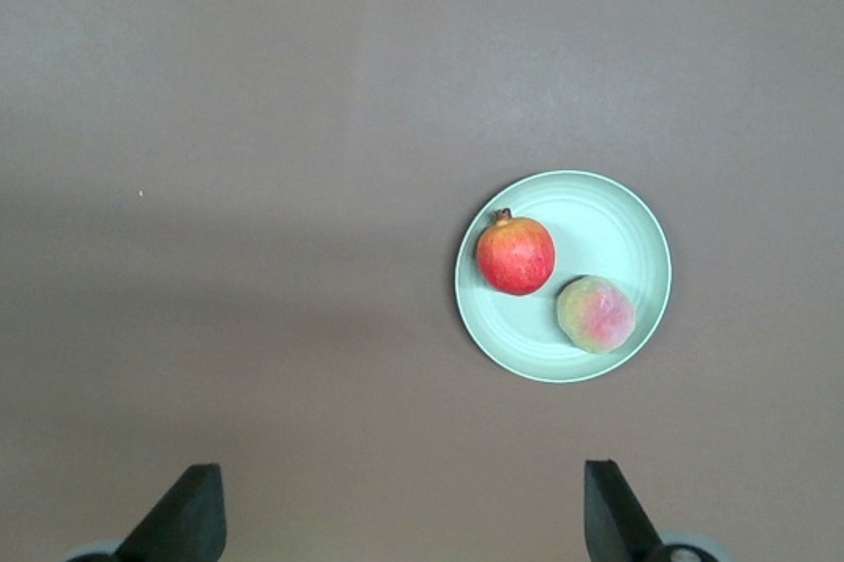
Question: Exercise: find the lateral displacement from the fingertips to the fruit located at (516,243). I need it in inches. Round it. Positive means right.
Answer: +3

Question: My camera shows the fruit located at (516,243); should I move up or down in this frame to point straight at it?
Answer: up

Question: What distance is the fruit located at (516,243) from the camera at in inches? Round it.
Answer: 23

